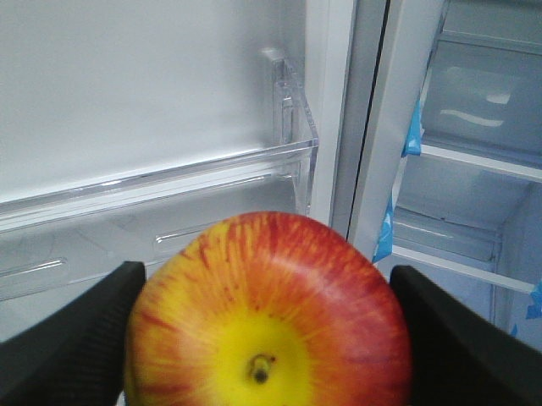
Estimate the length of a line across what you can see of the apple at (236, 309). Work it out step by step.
Actual size ≈ 6.2 cm
Opposite edges: (133, 309), (400, 309)
Size in pixels = 400 − 133 = 267 px
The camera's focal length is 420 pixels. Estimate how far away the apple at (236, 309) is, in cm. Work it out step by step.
Depth = focal length × actual size ÷ size in pixels = 420 × 6.2 ÷ 267 = 9.8 cm
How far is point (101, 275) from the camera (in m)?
0.28
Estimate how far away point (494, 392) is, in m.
0.07
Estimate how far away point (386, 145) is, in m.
0.34
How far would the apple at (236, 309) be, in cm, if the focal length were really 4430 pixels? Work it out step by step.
Depth = focal length × actual size ÷ size in pixels = 4430 × 6.2 ÷ 267 = 102.9 cm
